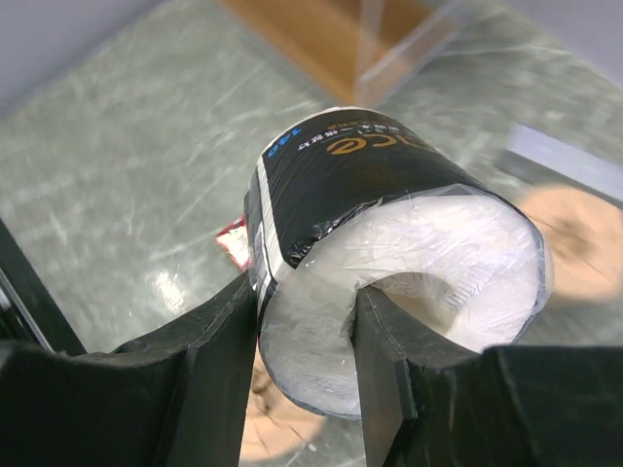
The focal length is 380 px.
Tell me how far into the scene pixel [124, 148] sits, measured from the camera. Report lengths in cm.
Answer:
50.0 cm
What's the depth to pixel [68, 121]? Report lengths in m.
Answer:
0.517 m
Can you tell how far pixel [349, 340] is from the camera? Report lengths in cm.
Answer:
12.8 cm
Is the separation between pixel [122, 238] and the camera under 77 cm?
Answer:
Yes
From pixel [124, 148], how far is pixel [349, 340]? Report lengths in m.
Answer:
0.481 m
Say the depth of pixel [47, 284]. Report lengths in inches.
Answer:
18.0 in
